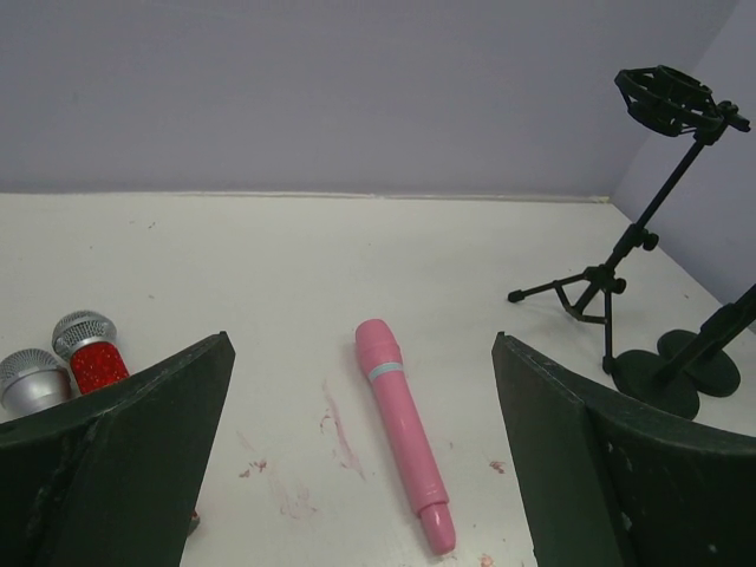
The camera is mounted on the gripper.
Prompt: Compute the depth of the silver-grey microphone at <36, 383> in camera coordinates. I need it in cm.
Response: Looks like 37.0 centimeters.

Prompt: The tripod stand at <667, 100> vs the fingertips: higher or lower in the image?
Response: The tripod stand at <667, 100> is higher in the image.

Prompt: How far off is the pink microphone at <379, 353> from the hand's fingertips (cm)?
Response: Looks like 33.7 centimeters.

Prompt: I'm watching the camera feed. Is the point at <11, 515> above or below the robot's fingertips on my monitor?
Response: In the photo, the point at <11, 515> is below the robot's fingertips.

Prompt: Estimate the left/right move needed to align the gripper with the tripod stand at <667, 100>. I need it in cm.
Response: That's 25.3 centimeters to the right.

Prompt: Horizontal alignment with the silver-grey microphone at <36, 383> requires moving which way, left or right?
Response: Looks like left.

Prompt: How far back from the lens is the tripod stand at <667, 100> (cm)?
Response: It's roughly 39.3 centimeters from the lens.

